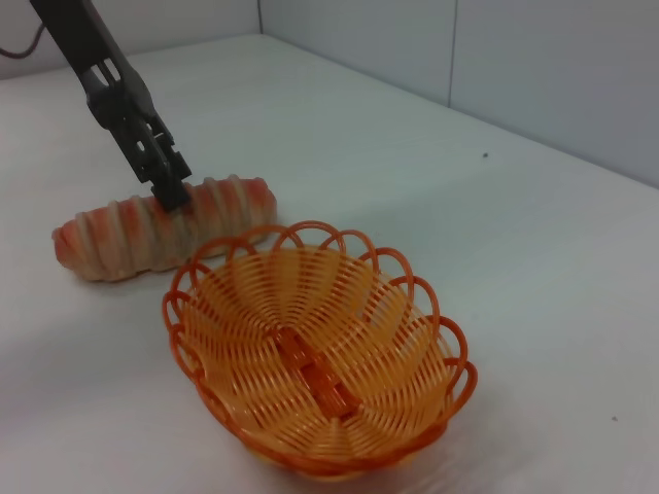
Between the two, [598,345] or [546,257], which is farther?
[546,257]

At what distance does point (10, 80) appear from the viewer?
2.603ft

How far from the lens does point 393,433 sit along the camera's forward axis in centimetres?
27.4

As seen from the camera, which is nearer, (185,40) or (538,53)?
(538,53)

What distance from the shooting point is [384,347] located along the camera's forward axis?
32.1 centimetres

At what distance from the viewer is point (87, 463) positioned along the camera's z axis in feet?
0.933

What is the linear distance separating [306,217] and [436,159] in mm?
149

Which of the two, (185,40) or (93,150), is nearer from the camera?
(93,150)

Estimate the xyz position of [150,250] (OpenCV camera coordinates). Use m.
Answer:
(-0.118, 0.001, 0.397)

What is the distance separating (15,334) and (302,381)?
0.177 meters

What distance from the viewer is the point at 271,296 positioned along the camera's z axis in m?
0.349

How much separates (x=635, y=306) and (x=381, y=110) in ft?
1.197

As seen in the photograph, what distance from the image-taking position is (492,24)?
0.581 meters

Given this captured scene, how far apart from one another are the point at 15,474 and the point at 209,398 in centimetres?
9.8

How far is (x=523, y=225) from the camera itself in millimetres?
447

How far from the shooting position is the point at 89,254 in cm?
38.7

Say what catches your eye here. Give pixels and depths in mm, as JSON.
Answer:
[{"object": "loaf", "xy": [134, 232], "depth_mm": 394}, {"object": "grey wall", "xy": [535, 73], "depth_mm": 557}]

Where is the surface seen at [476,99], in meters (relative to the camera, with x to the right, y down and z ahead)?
(0.140, -0.149, 0.627)
